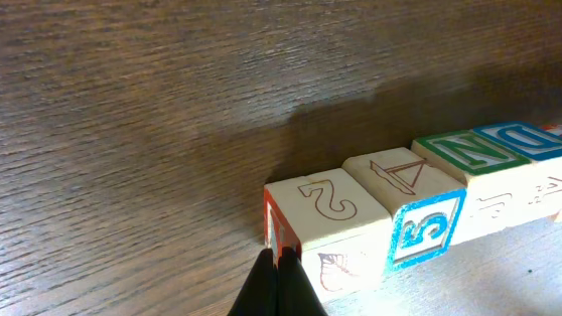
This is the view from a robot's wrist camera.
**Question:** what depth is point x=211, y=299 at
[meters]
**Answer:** 0.129m

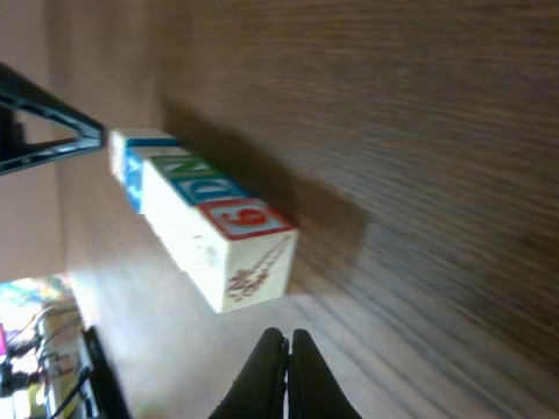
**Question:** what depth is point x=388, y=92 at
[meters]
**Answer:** 0.102m

